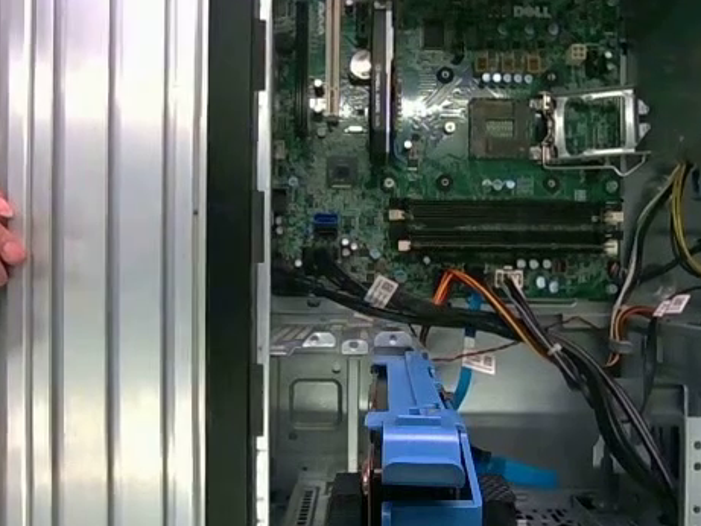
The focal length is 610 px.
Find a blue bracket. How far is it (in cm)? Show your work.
Location: (432, 497)
Edges: (382, 494), (477, 486)
Size in pixels = sqrt((477 - 382)^2 + (494 - 486)^2) = 95 px
Actual size: about 2.0 cm
Depth = focal length * actual size / size in pixels = 610 * 2.0 / 95 = 12.8 cm
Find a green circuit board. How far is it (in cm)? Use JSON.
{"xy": [493, 41], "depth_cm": 42.1}
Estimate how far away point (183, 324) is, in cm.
43.5
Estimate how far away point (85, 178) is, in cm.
43.5
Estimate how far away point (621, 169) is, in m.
0.422
